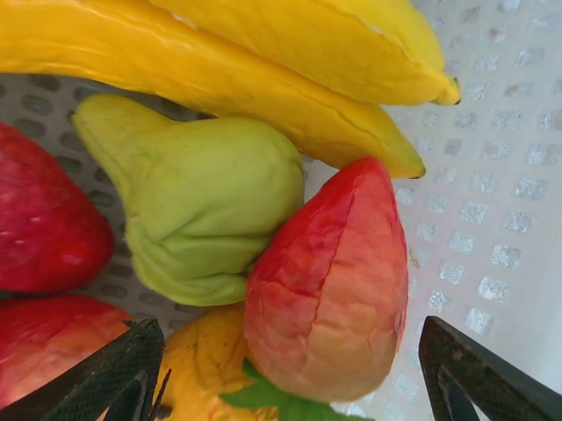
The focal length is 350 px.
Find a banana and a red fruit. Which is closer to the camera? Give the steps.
Banana: pixel (126, 44), depth: about 10.4 cm
Red fruit: pixel (327, 294), depth: about 8.4 cm
Compare the depths: 8.4 < 10.4
Closer: red fruit
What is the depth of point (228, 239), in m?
0.10
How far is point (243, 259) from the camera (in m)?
0.10
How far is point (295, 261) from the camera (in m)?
0.09
